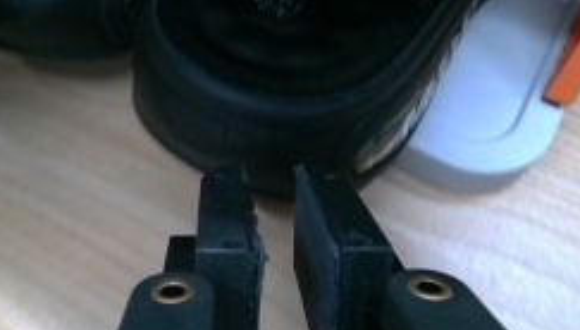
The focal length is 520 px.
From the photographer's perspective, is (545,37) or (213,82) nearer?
(213,82)

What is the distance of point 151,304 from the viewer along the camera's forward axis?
6.1 cm

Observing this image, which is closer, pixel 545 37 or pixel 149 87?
pixel 149 87

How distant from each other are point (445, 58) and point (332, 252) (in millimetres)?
64

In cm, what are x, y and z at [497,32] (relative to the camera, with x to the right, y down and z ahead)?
(6.1, -4.0, 16.4)

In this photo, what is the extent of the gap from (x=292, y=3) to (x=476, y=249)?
0.269 ft

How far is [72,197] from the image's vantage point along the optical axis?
140 millimetres

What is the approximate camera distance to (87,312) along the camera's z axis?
0.126 metres

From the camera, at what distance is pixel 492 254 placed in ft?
0.462

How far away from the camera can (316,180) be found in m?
0.088

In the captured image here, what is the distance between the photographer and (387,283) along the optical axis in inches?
2.85

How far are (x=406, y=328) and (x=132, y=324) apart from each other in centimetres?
3.3

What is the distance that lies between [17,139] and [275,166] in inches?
3.75

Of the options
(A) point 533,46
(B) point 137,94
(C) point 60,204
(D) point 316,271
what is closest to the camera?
(D) point 316,271

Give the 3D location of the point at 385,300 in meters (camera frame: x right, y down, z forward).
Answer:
(0.013, 0.018, 0.071)

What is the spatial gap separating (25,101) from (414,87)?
11.8 cm

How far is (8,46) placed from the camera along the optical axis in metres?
0.126

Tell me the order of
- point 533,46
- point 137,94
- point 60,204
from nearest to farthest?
1. point 137,94
2. point 60,204
3. point 533,46

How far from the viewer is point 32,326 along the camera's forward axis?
0.405 feet

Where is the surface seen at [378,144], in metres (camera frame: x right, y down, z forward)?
(0.017, -0.004, 0.103)

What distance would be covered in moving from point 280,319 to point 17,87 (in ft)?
0.354

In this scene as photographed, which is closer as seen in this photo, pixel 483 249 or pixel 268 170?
pixel 268 170

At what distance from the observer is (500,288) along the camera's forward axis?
13.7 centimetres
